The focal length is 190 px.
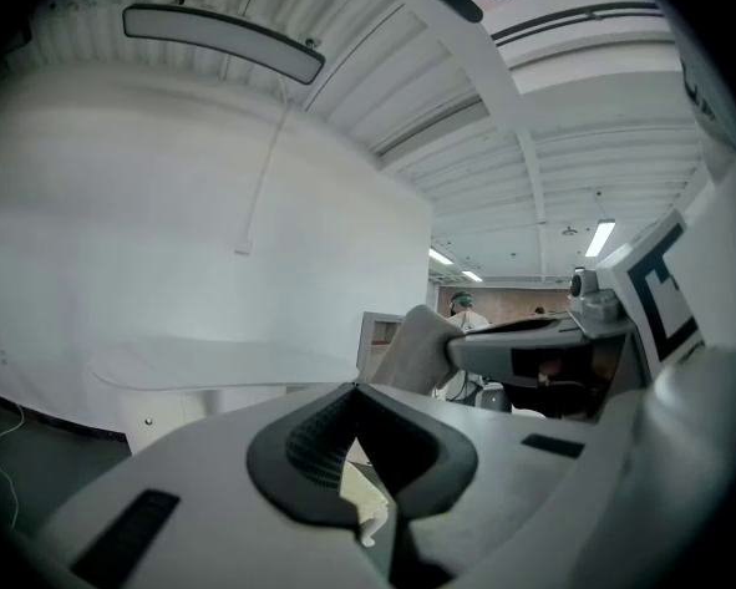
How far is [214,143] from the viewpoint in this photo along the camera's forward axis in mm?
834

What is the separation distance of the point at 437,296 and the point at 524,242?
3.495 m

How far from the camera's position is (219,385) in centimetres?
50.4

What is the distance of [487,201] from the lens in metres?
2.427

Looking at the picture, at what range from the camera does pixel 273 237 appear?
3.856ft

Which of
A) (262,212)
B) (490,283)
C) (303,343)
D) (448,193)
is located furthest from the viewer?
(490,283)

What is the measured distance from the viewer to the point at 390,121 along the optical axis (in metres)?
1.407

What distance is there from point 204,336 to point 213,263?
1.477 ft

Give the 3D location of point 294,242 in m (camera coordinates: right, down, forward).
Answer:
(-0.532, -0.382, 1.284)

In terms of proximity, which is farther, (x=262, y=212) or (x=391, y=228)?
(x=391, y=228)

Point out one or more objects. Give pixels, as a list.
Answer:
- cloth [410, 349]

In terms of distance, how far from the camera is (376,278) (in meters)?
1.850

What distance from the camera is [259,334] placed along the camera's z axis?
112.3 centimetres

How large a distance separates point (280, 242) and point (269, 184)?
43.6 centimetres

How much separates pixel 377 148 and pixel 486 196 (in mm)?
1701

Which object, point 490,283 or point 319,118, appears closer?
point 319,118

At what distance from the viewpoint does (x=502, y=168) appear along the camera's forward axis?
5.724 feet

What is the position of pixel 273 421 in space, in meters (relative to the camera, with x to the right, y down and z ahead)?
(-0.037, 0.051, 0.062)
